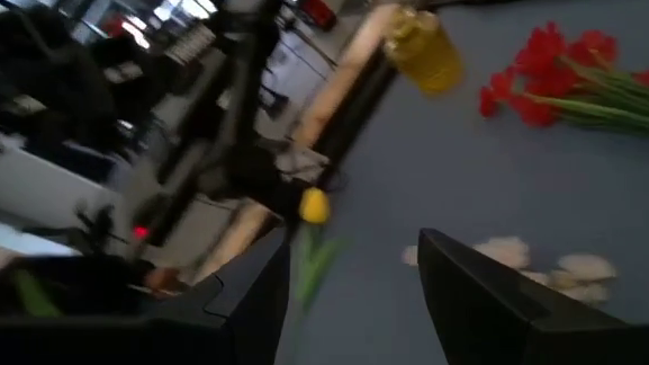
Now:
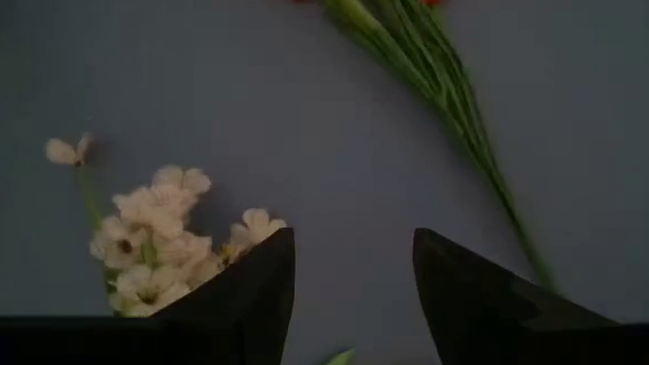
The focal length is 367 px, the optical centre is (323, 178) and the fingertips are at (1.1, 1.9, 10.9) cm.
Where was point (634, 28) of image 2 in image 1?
out of view
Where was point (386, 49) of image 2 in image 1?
[636, 121]
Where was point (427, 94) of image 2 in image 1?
out of view
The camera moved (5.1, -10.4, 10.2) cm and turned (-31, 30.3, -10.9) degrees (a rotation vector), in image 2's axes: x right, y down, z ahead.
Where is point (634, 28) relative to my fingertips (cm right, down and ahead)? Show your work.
Same point in image 1: out of view, so can't triangulate
Estimated depth ≈ 18.8 cm
Right of the camera ≈ 16.2 cm
Down from the camera ≈ -7.8 cm
Offset = (right, down, depth) - fingertips = (16.2, -7.8, 18.8) - (1.1, 1.9, 10.9) = (15.1, -9.7, 7.9) cm
Between the fingers? no
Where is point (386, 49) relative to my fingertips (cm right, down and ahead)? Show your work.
Same point in image 1: (636, 121)
Lens distortion: small
Corrected for the turn = (636, 121) rotated by (31, -30.3, 10.9) degrees = (437, -33)
Parallax in y = -33 - 49 = -82 px
Pixels from centre = -33 - 178 = -211 px
Depth = (focal length · move down - pixels from centre · move ahead) / parallax = (367 · (-10.4) - (-211) · 10.2) / (-82) = (-3816.8 - (-2152.2)) / (-82) = -1664.6 / (-82) = 20.3 cm
Right of the camera = (x - centre x) · depth / focal length = (386 - 323) · 20.3 / 367 = 3.5 cm
Down from the camera = (y - centre y) · depth / focal length = (49 - 178) · 20.3 / 367 = -7.1 cm
Offset = (right, down, depth) - fingertips = (3.5, -7.1, 20.3) - (1.1, 1.9, 10.9) = (2.4, -9.0, 9.4) cm
Between the fingers? no
